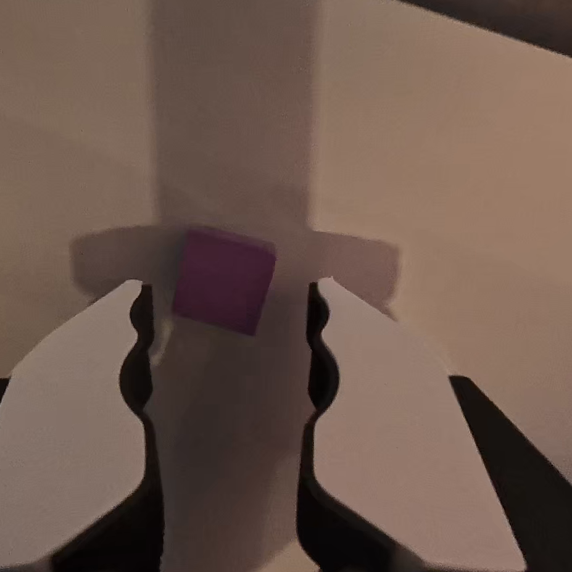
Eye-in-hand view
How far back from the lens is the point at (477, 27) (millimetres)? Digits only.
152
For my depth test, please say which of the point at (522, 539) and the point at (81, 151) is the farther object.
point at (81, 151)
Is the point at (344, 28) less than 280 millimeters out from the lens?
yes
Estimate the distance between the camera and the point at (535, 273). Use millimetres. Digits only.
165
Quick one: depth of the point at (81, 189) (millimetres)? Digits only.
156
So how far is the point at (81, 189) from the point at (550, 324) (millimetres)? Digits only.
156
